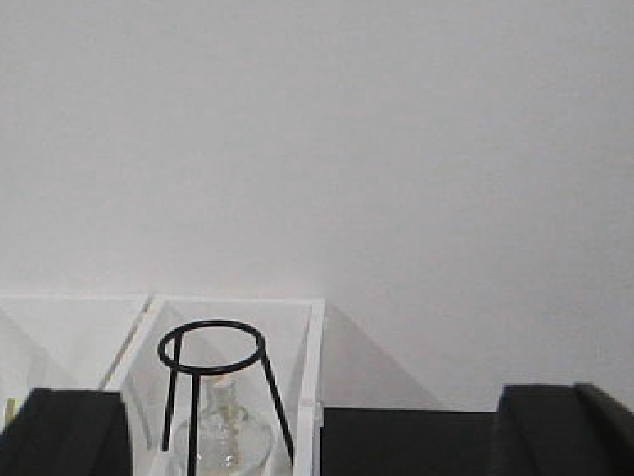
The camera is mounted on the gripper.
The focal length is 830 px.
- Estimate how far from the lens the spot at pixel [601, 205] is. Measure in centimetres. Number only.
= 70.9
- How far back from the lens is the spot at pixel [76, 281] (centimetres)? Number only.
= 75.6
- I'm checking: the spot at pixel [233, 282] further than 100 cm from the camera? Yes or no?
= no
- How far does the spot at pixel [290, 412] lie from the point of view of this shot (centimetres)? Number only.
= 69.4
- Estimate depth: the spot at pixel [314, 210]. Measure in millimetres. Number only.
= 722
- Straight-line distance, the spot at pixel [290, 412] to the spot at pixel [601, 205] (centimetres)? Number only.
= 31.5
